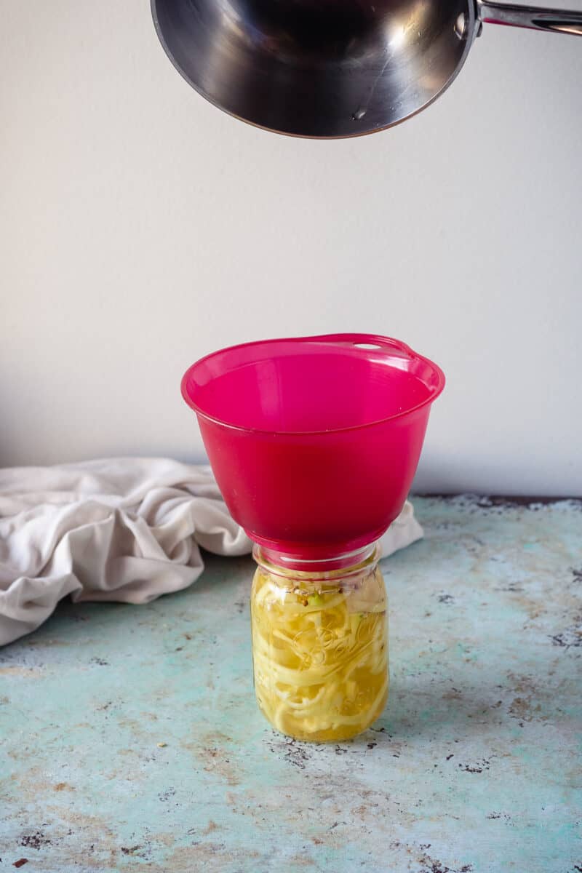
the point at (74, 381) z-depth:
1.14m
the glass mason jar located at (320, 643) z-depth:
0.83m
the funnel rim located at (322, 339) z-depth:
0.89m
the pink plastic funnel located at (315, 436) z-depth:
0.75m
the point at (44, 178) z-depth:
1.07m
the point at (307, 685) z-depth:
0.84m
